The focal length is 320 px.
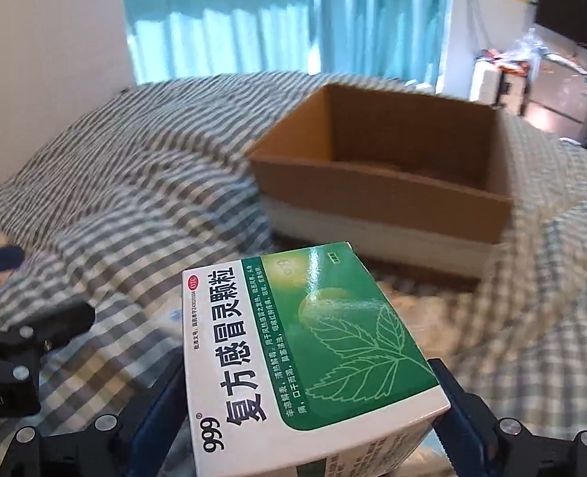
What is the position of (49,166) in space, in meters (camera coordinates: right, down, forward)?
(-0.580, -0.189, 0.571)

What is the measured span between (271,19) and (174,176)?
5.260ft

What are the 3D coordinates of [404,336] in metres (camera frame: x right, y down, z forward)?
(0.036, 0.031, 0.095)

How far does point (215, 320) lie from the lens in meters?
0.103

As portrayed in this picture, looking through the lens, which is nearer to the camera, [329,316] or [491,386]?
[329,316]

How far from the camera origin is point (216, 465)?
63 mm

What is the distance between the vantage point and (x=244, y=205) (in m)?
0.352

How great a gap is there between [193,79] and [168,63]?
0.387m

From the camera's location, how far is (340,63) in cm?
213.4

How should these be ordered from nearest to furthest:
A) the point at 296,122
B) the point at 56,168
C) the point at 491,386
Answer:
the point at 491,386, the point at 296,122, the point at 56,168

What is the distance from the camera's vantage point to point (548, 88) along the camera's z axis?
1198 mm

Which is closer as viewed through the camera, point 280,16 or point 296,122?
point 296,122

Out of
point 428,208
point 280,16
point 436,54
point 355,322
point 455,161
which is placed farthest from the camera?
point 436,54

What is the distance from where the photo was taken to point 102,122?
2.189 feet

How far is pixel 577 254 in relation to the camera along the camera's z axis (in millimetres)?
247

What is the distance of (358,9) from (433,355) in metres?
2.403

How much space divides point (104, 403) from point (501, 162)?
14.78 inches

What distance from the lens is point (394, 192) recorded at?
0.710 ft

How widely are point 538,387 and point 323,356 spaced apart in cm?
17.0

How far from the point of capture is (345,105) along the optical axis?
0.370 m

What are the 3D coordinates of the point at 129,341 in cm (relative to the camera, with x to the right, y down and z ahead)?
(-10.8, 6.4, 17.8)

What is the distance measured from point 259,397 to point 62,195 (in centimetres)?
59.0

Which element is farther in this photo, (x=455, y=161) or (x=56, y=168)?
(x=56, y=168)
